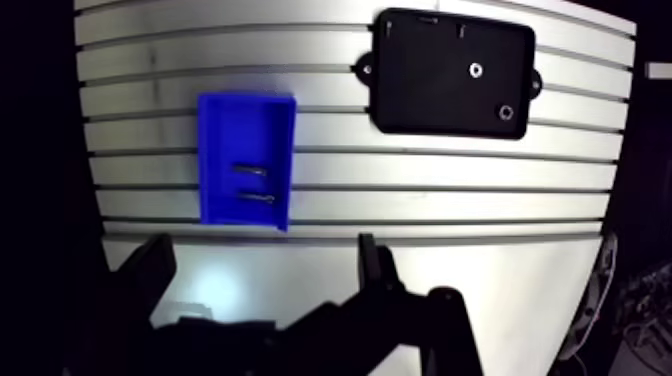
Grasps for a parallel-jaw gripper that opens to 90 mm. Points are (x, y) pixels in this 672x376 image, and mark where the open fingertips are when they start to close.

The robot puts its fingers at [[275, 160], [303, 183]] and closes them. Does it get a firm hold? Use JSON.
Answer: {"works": true}

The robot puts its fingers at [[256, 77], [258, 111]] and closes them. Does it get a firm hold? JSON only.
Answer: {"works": true}

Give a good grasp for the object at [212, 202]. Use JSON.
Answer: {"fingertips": [[194, 173], [226, 177]]}

